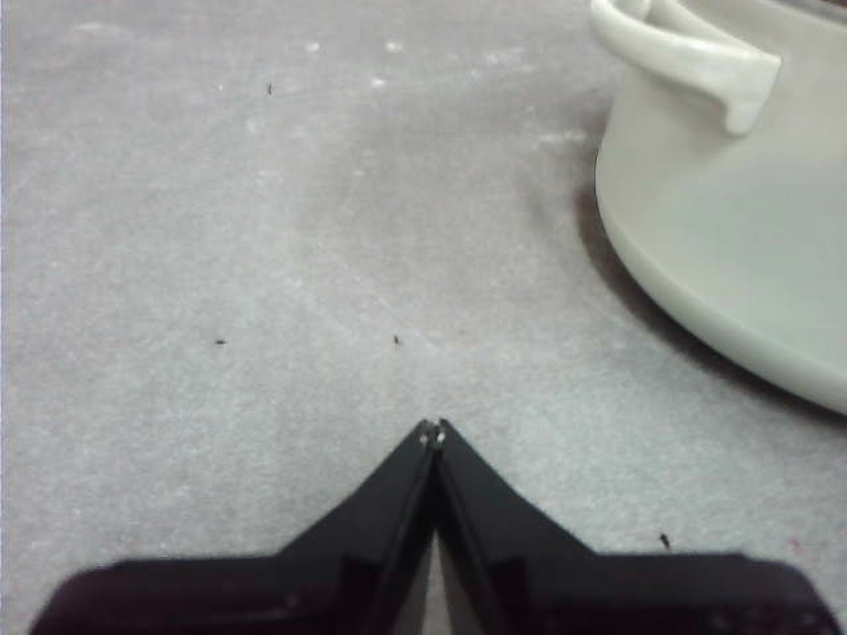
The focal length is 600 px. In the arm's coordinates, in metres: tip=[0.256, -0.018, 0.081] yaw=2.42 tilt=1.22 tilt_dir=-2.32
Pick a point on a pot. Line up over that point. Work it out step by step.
Pot: pixel (721, 159)
Spot straight below the gripper: (422, 585)
Gap right in the image ~ 0.092 m
Gap up in the image ~ 0.097 m
Image right, in the arm's axes = (cos(yaw), sin(yaw)) = (cos(2.42), sin(2.42)) = (-0.751, 0.661)
Image up, in the arm's axes = (-sin(yaw), cos(yaw)) = (-0.661, -0.751)
Move = gap right * image right + gap up * image up = 0.092 * (-0.751, 0.661) + 0.097 * (-0.661, -0.751) = (-0.133, -0.012) m
New position = tip + move = (0.256, -0.018) + (-0.133, -0.012) = (0.123, -0.030) m
Length of the move = sqrt((-0.133)**2 + (-0.012)**2) = 0.134 m
Lined up to begin with (within 0.02 m)? 0.134 >= 0.02, so no
